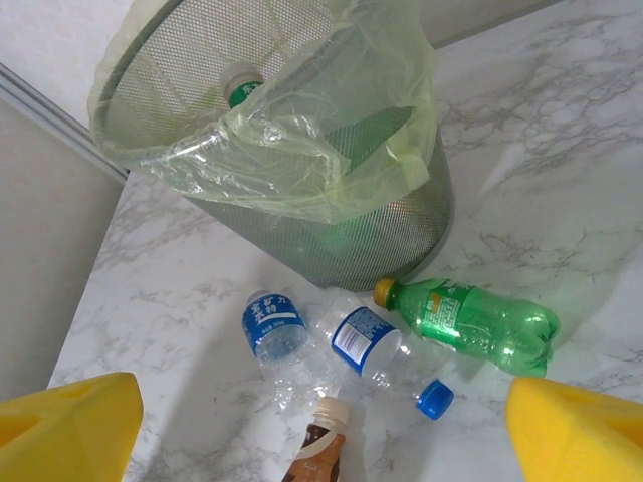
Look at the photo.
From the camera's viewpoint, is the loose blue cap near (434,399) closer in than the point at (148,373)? Yes
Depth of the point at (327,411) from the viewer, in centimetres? 37.3 cm
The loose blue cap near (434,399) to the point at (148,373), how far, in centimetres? 40.7 cm
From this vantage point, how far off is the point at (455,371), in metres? 0.367 m
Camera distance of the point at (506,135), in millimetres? 462 mm
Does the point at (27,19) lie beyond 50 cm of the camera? Yes
